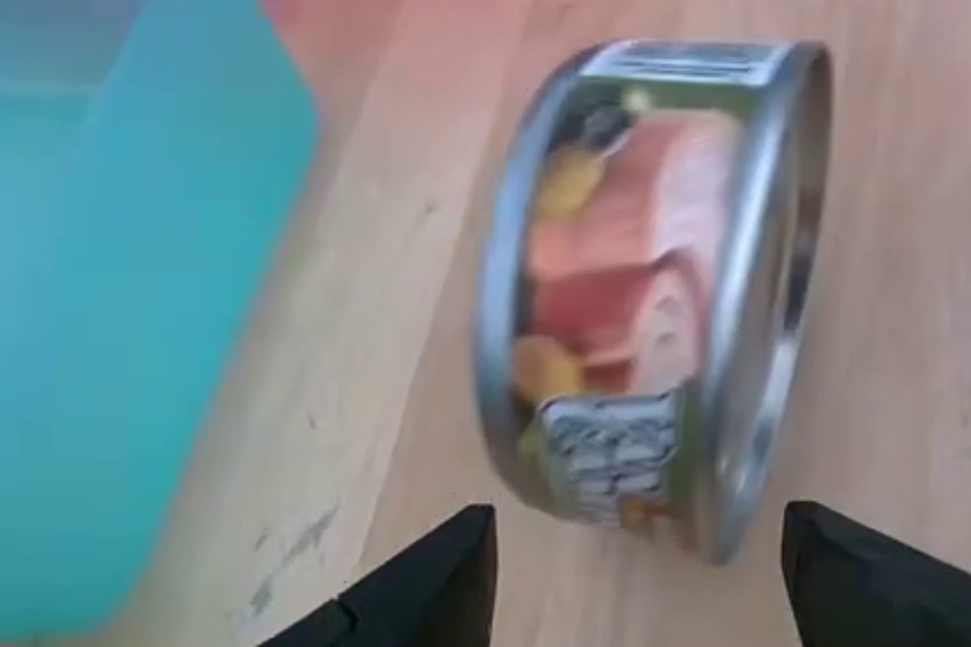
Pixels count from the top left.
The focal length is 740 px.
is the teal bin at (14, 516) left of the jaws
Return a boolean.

true

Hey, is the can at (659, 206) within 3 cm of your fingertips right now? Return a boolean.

false

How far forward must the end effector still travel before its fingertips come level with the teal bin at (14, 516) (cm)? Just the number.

3.8

